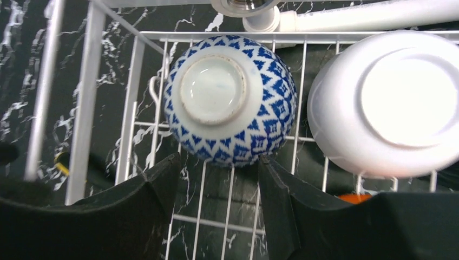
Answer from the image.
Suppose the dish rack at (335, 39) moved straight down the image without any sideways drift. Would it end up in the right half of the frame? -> yes
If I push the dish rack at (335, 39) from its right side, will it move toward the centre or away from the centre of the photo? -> toward the centre
